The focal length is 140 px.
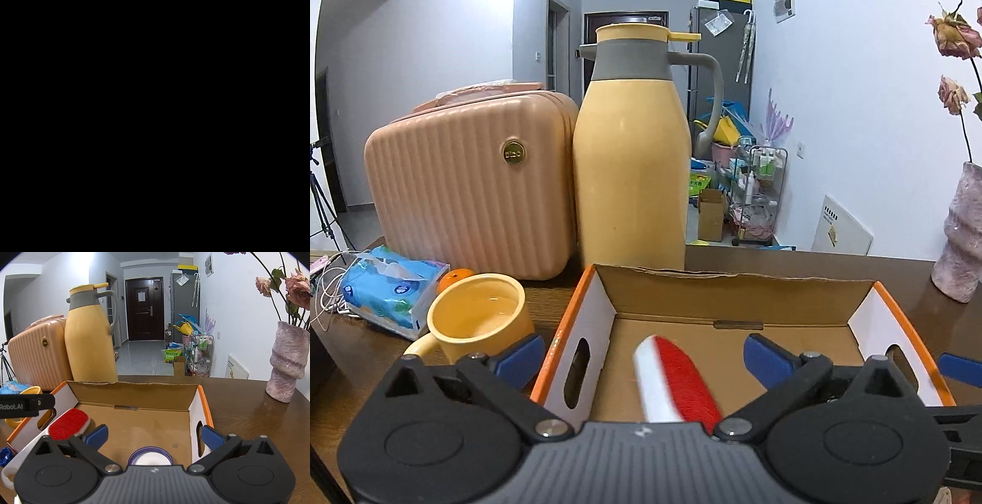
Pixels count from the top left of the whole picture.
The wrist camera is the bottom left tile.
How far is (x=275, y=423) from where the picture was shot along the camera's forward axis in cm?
26.0

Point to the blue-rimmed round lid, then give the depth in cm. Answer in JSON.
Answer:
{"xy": [150, 457], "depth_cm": 21.4}

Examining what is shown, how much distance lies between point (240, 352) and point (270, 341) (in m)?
0.416

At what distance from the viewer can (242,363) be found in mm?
1003

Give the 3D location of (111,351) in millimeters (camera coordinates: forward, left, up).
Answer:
(382, 125, 113)

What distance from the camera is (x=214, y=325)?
5.250 feet

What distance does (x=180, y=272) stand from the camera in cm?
199.0

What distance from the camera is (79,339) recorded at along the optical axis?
31.3cm

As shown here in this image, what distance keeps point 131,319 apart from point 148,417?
174.62 inches

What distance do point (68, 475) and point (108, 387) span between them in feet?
0.930

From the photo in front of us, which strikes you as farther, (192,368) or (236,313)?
(192,368)

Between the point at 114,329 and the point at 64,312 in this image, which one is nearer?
the point at 114,329

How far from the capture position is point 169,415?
1.017 feet

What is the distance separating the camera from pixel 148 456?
0.217 m

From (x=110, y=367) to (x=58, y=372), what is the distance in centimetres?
16.6

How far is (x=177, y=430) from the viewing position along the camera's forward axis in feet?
0.890

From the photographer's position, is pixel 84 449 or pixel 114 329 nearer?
pixel 84 449

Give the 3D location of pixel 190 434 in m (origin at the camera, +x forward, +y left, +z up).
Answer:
(0.262, -0.067, -0.081)
